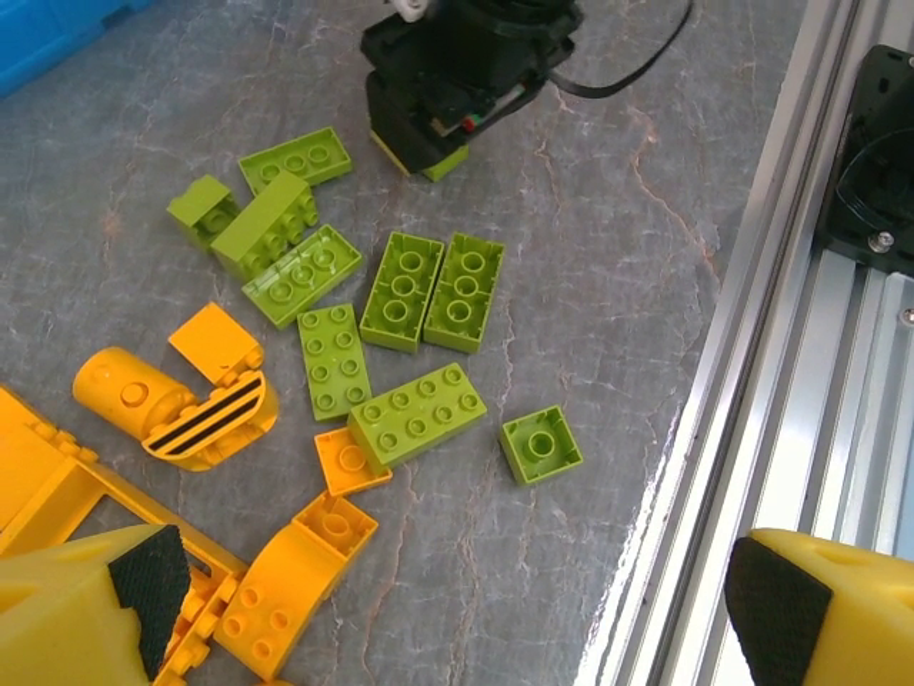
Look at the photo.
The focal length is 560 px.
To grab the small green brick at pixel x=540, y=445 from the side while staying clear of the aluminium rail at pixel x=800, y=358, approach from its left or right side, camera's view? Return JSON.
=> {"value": "left"}
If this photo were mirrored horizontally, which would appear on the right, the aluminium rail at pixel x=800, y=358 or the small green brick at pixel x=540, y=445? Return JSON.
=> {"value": "the small green brick"}
